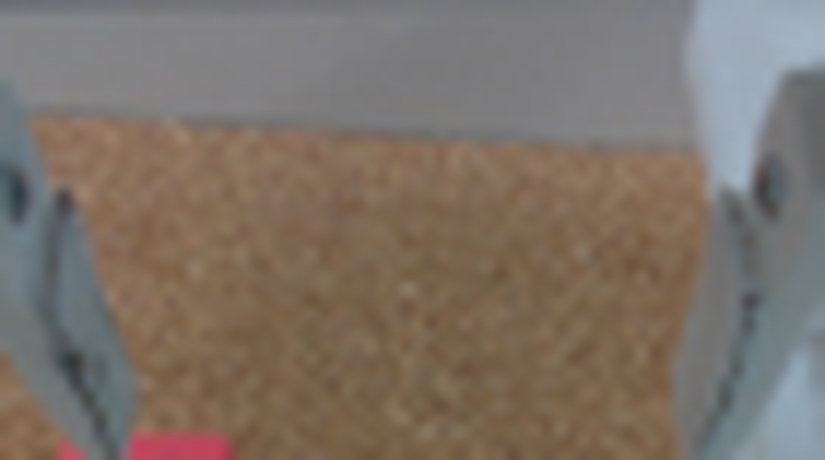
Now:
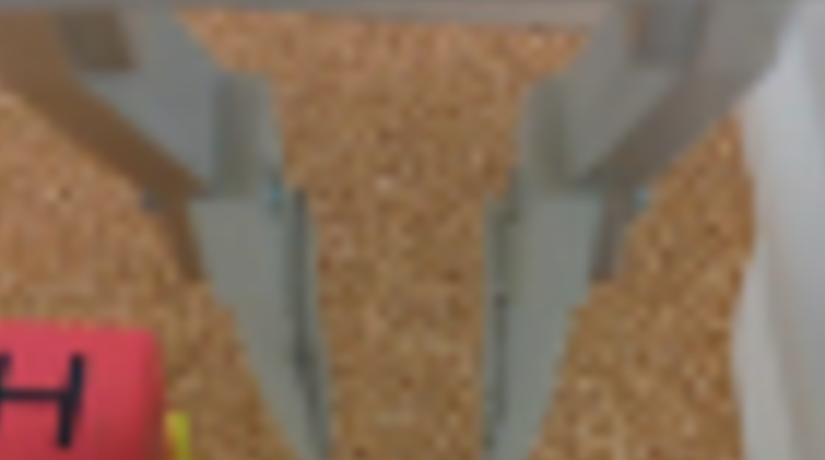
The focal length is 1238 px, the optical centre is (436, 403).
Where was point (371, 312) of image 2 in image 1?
[396, 403]
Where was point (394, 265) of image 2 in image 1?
[415, 360]
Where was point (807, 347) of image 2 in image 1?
[770, 458]
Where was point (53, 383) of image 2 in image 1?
out of view
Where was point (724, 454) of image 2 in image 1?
out of view
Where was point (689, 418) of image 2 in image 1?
out of view
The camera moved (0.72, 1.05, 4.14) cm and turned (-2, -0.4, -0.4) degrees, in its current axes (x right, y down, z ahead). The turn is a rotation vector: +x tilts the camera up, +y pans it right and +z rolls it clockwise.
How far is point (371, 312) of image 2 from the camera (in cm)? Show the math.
Match in image 1: (396, 403)
Lens distortion: small
With the camera's turn undone = (396, 403) rotated by (2, 0.4, 0.4) degrees = (405, 360)
Shift in y = 360 − 312 = 48 px
Pixels from centre = 360 − 403 = -43 px
Depth = (focal length × move down − pixels from centre × move ahead) ÷ shift = (1238 × 1.05 − (-43) × 4.14) ÷ 48 = (1299.9 − (-178.02)) ÷ 48 = 1477.92 ÷ 48 = 30.8 cm
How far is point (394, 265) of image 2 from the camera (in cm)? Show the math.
Match in image 1: (415, 360)
Lens distortion: small
With the camera's turn undone = (415, 360) rotated by (2, 0.4, 0.4) degrees = (424, 317)
Shift in y = 317 − 265 = 52 px
Pixels from centre = 317 − 403 = -86 px
Depth = (focal length × move down − pixels from centre × move ahead) ÷ shift = (1238 × 1.05 − (-86) × 4.14) ÷ 52 = (1299.9 − (-356.04)) ÷ 52 = 1655.94 ÷ 52 = 31.8 cm
